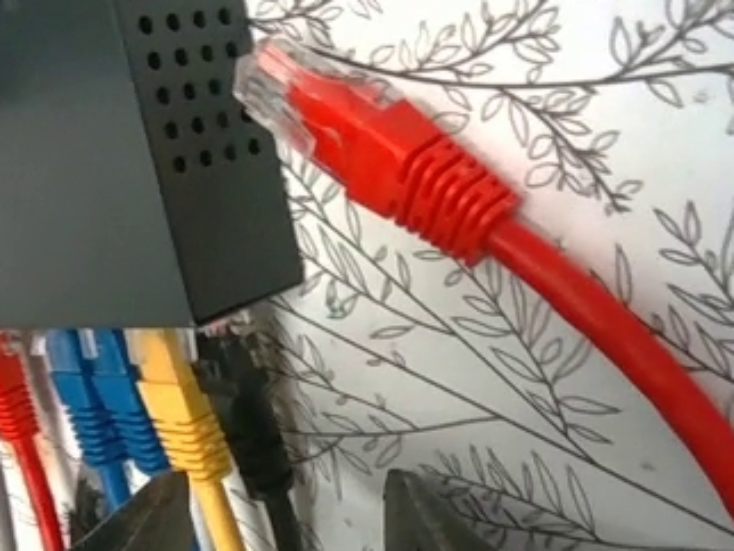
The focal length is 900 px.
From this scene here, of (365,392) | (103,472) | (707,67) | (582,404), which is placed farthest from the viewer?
(103,472)

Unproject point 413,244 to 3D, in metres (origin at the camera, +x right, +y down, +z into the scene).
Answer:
(0.007, -0.004, 0.135)

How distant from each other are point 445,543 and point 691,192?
0.05m

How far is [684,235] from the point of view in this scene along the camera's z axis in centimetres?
10.9

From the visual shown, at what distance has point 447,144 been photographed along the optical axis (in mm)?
120

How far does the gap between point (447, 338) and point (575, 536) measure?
0.113 ft

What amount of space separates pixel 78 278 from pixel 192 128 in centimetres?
3.5

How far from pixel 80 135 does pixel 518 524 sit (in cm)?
9.0

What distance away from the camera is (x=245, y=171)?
0.14 metres

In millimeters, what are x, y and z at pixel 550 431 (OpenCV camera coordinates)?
(26, 22, 128)

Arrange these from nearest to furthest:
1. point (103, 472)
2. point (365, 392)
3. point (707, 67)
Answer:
1. point (707, 67)
2. point (365, 392)
3. point (103, 472)

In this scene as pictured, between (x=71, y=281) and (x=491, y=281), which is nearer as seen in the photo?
(x=491, y=281)

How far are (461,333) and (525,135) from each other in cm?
3.1

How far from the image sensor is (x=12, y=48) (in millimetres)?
144

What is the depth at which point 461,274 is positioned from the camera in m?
0.13

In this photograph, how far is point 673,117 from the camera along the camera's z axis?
10.7 cm

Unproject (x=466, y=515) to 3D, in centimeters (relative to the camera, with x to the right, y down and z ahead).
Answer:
(1.6, 3.9, 14.2)

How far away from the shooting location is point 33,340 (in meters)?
0.21

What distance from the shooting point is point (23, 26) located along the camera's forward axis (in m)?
0.14

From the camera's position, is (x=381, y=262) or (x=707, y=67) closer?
(x=707, y=67)

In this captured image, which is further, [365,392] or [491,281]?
[365,392]

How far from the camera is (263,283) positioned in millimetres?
143
